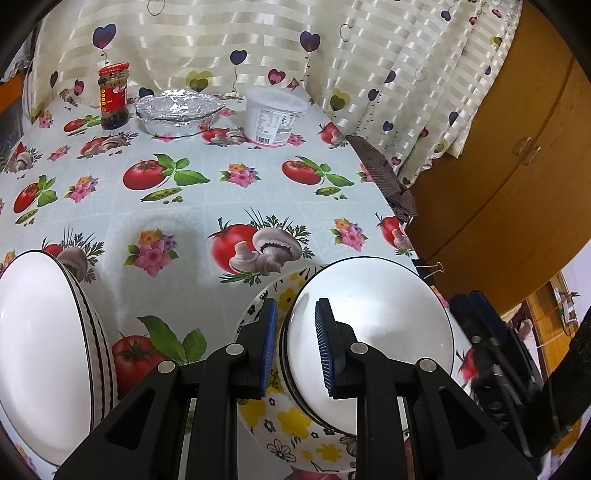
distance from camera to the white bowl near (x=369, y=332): 16 cm
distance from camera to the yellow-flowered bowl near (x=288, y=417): 14 cm
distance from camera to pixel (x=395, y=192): 65 cm
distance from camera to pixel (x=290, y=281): 18 cm
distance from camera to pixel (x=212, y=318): 19 cm
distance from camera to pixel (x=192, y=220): 24 cm
